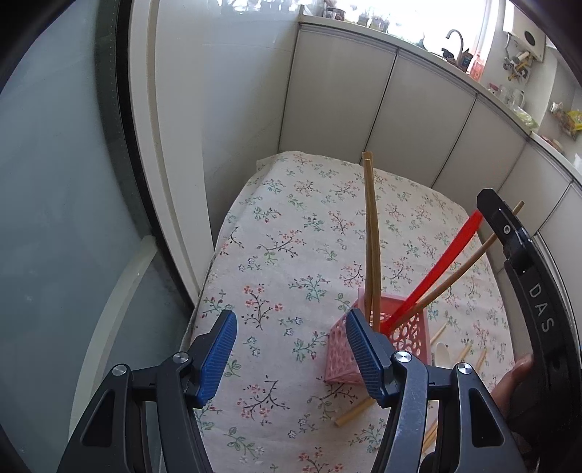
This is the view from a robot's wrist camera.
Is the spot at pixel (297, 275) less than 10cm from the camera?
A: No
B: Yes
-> A: No
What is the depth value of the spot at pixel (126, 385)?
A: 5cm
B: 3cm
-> A: 5cm
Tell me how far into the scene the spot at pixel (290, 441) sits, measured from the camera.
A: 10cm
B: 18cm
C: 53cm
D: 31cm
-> B: 18cm
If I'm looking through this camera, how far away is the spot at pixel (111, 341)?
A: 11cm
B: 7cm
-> A: 11cm
